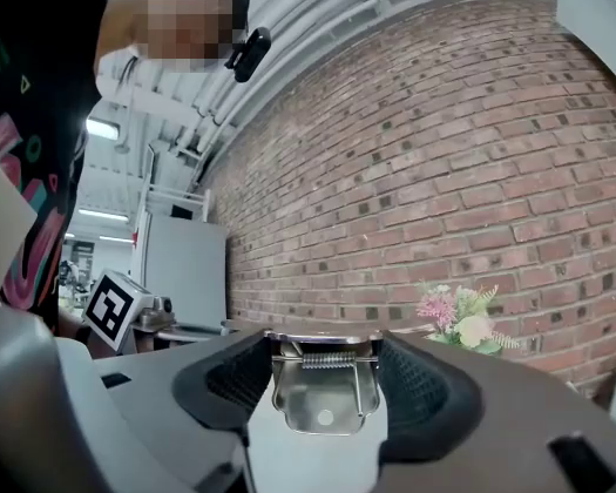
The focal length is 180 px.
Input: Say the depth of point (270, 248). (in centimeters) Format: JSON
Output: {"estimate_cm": 96.1}
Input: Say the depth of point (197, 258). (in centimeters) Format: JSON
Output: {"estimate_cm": 107.7}
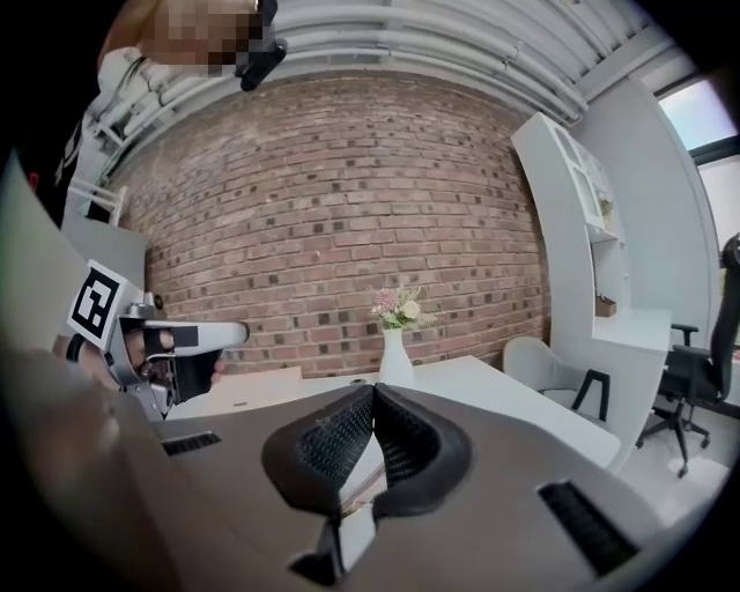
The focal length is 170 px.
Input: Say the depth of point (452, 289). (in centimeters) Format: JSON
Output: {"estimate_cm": 71.9}
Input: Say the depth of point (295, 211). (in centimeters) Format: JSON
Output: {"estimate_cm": 64.9}
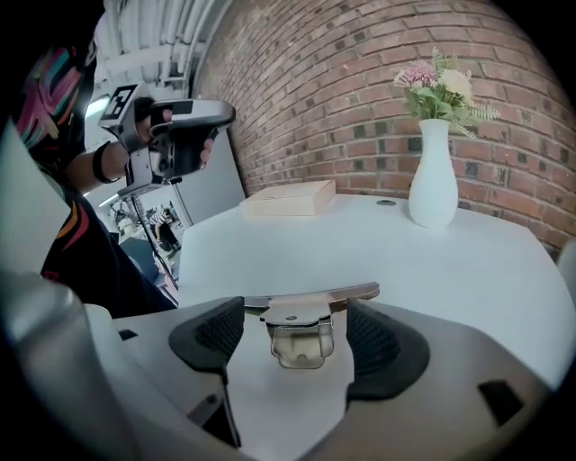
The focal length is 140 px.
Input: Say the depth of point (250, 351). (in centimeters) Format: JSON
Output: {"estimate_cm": 11.3}
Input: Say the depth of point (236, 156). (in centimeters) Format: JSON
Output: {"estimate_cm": 114.9}
